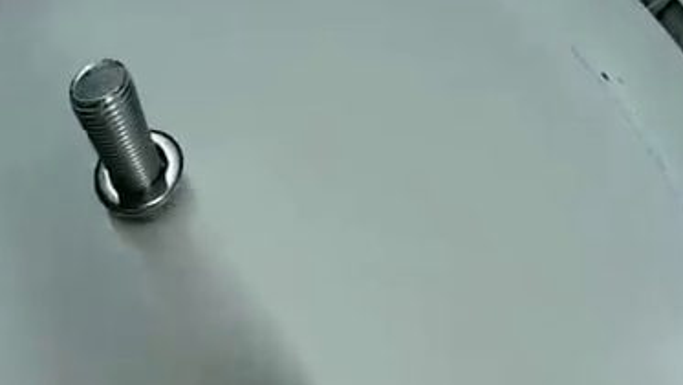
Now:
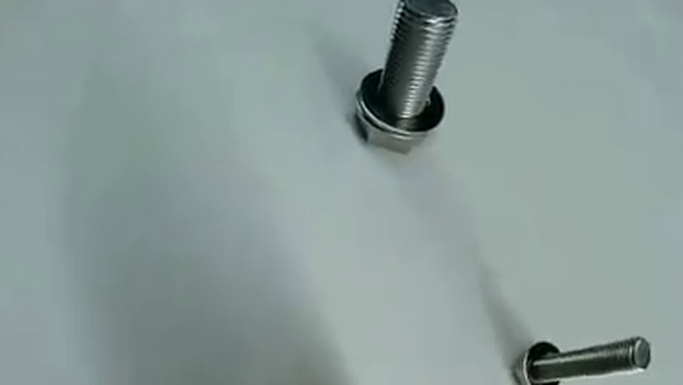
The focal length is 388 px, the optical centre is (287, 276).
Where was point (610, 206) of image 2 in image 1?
[428, 231]
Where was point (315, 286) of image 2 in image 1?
[69, 371]
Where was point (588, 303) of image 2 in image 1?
[384, 357]
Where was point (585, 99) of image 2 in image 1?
[410, 102]
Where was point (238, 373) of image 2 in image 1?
out of view
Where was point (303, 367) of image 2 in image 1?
out of view
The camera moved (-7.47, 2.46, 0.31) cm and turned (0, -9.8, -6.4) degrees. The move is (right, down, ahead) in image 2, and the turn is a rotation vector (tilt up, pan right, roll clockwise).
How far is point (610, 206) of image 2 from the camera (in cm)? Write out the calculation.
Match in image 1: (428, 231)
Lens distortion: too large to triangulate
Depth by eye ~ 14.4 cm
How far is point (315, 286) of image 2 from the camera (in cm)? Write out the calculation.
Match in image 1: (69, 371)
Lens distortion: too large to triangulate
Depth by eye ~ 13.9 cm
